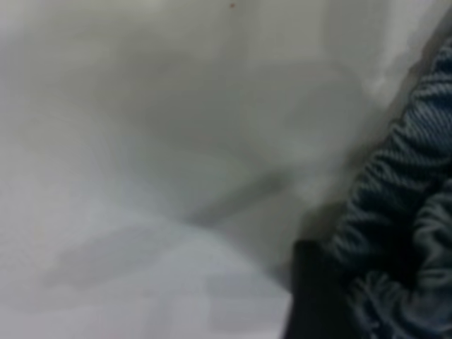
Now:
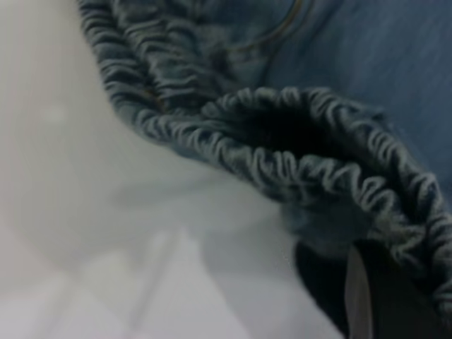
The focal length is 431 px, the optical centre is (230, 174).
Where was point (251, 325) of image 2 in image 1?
out of view
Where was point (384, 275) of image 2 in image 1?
on the gripper
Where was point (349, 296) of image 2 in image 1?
on the gripper
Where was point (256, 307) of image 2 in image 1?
out of view
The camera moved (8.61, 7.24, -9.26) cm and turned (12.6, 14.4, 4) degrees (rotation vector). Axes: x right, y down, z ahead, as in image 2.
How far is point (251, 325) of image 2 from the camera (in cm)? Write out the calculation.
Same point in image 1: out of view, so can't triangulate
Estimated depth: about 23.4 cm
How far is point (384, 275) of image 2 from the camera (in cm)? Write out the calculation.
Same point in image 1: it moves with the camera, so can't triangulate
Estimated depth: about 10.4 cm
